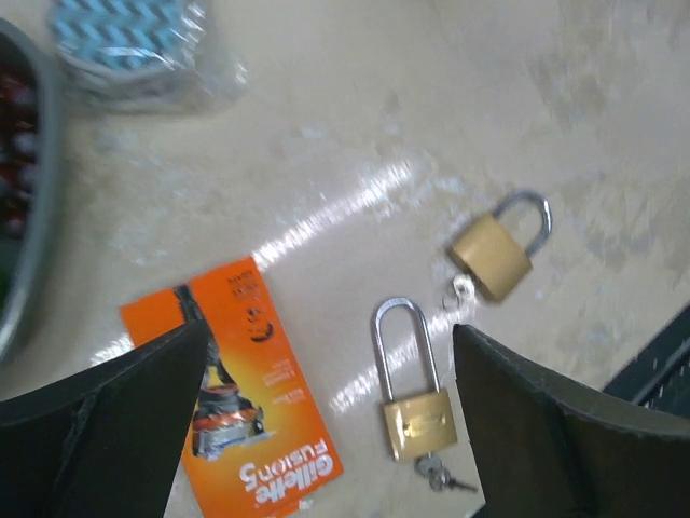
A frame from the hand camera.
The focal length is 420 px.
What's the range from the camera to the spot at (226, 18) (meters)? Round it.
0.36 m or so.
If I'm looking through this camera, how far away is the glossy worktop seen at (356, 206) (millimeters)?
The glossy worktop seen at (356, 206) sits about 362 mm away.
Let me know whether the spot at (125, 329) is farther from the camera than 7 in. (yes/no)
yes
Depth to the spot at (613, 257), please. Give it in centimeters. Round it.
Roughly 42 cm from the viewpoint.
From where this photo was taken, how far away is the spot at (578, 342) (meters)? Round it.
0.39 m or so.
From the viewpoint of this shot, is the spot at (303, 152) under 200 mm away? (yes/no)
no
